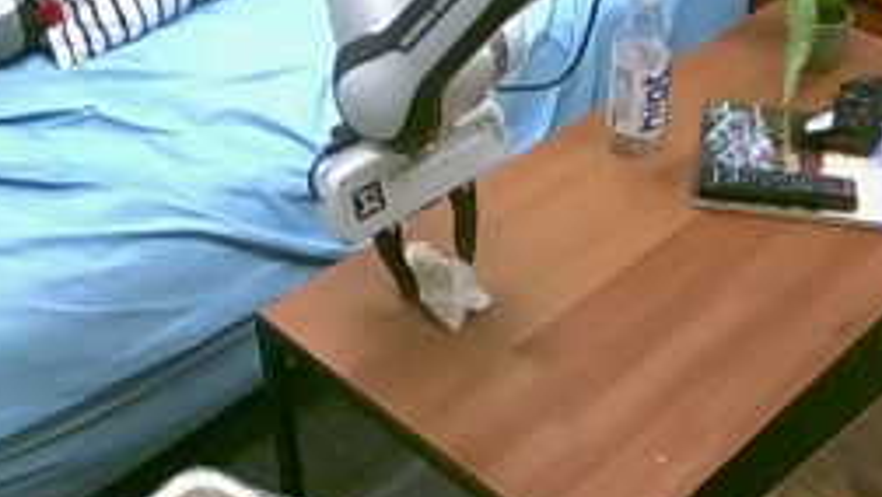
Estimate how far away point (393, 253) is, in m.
1.290
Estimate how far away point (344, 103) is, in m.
1.096
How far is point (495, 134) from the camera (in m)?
1.318
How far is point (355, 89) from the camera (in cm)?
108.1
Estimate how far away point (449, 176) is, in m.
1.297
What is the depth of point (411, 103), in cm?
106.7
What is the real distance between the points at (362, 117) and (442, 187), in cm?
22.0
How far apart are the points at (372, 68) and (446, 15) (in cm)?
8.5
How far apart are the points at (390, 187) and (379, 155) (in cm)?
3.4
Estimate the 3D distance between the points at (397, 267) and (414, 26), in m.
0.334
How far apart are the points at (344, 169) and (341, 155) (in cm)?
1.6
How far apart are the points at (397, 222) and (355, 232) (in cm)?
5.1
